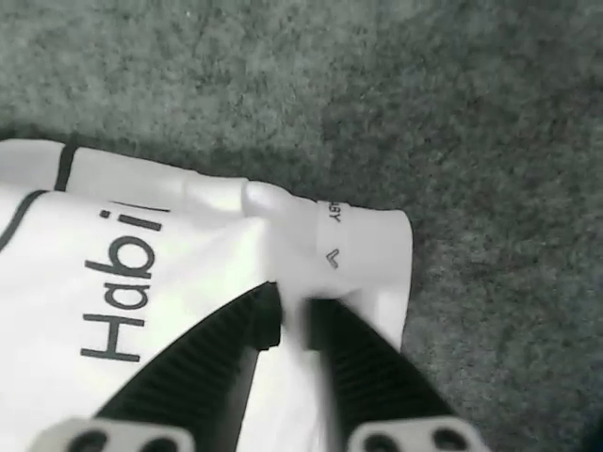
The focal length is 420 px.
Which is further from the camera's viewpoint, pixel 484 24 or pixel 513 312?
pixel 513 312

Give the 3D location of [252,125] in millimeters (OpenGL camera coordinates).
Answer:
(-19, 33, -138)

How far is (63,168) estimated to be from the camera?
0.435ft

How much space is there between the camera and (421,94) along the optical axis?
135 millimetres

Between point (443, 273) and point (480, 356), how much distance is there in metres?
0.040

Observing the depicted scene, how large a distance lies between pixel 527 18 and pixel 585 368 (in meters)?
0.132

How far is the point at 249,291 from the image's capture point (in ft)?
0.409

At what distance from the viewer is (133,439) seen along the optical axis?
0.232 feet

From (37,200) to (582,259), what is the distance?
0.581ft

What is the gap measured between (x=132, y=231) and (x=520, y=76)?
0.126m

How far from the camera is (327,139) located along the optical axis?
0.139m

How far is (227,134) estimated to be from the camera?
5.48 inches

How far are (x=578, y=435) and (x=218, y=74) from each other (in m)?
0.201

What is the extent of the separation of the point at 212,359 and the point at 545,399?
0.145 m

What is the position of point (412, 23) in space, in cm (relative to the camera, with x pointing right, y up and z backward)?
(3.0, 6.1, -12.8)

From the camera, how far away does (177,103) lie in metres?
0.136

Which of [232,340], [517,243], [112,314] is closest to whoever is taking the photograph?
[232,340]

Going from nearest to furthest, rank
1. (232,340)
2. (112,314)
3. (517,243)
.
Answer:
(232,340) → (112,314) → (517,243)

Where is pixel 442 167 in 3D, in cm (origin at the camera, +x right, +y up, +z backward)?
(4.4, 2.0, -14.2)

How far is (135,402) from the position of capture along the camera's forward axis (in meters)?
0.082

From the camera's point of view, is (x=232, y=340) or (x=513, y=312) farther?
(x=513, y=312)

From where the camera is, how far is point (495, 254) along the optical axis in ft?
0.498

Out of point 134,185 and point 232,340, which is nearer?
point 232,340
